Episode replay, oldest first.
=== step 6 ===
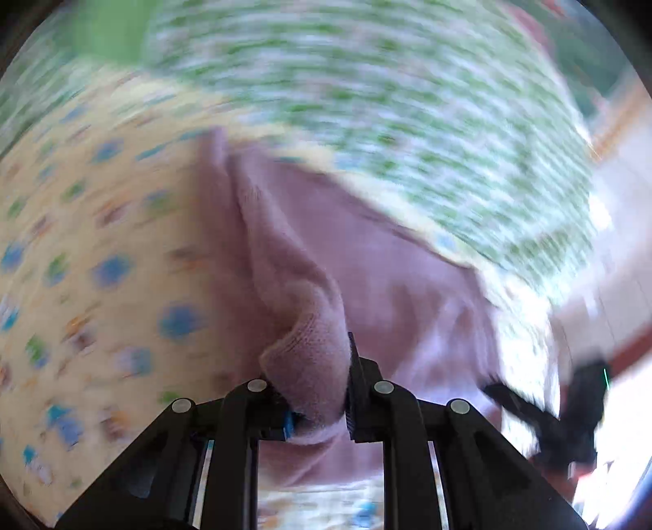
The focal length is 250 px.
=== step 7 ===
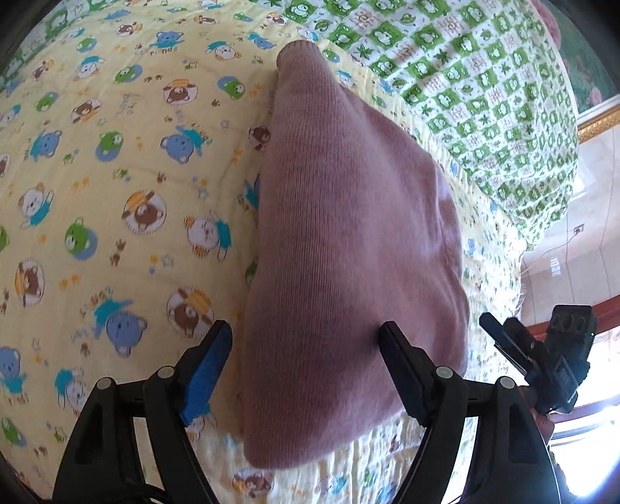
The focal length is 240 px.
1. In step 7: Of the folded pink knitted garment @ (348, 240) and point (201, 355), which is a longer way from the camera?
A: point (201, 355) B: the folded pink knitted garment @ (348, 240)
B
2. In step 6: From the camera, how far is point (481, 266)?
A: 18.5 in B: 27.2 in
A
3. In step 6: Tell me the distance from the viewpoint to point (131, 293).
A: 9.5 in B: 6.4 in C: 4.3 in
B
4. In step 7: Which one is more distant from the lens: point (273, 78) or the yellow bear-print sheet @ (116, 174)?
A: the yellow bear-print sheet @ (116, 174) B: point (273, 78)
B
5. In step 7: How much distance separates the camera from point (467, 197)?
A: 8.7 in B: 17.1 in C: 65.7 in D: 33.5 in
B
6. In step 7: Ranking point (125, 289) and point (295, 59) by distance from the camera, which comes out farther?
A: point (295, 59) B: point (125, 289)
A
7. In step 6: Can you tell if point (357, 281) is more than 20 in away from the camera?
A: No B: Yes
A
